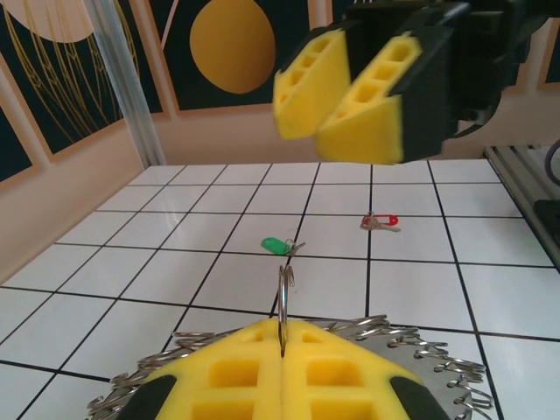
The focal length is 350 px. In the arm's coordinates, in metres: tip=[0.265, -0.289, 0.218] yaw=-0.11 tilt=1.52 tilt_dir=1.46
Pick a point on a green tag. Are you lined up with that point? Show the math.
Green tag: at (275, 245)
Where the gripper would land if lowered vertically: below the image
Gap right in the image ≈ -0.036 m
Gap up in the image ≈ 0.327 m
Image right, in the arm's axes = (cos(yaw), sin(yaw)) = (cos(-0.11), sin(-0.11)) = (0.994, -0.110)
Image up, in the arm's axes = (-sin(yaw), cos(yaw)) = (0.110, 0.994)
Move = gap right · image right + gap up · image up = -0.036 · (0.994, -0.110) + 0.327 · (0.110, 0.994) = (0.000, 0.329) m
New position = tip + move = (0.265, -0.289) + (0.000, 0.329) = (0.265, 0.040) m
Length of the move = √(0.000² + 0.329²) = 0.329 m
Lined up (within 0.02 m)? 0.329 ≥ 0.02, so no
